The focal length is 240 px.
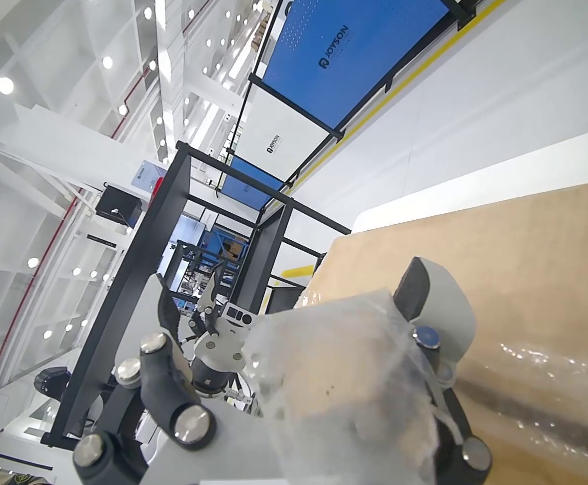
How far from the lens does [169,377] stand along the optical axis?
6.9 cm

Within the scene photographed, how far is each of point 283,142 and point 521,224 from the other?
330.8cm

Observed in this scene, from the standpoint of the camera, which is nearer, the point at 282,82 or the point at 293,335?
the point at 293,335

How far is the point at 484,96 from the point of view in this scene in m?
1.188

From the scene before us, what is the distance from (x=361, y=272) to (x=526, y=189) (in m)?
0.241

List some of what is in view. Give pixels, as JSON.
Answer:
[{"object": "clear plastic bag", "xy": [341, 376]}]

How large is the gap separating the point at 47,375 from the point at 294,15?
283.7cm

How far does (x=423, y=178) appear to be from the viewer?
4.419 feet

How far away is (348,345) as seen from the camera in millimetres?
75

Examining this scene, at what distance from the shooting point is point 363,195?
1844mm

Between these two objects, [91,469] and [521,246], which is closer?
[91,469]

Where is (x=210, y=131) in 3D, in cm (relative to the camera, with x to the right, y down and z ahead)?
(-173.3, -222.8, 498.2)

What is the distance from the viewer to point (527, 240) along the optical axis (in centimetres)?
13.1

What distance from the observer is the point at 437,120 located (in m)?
1.449

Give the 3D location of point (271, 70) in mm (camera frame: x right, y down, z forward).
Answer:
(-229, -1672, 2364)

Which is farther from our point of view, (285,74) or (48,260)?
(48,260)

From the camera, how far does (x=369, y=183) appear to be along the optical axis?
184.4cm

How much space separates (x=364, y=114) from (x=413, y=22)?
2.873 feet
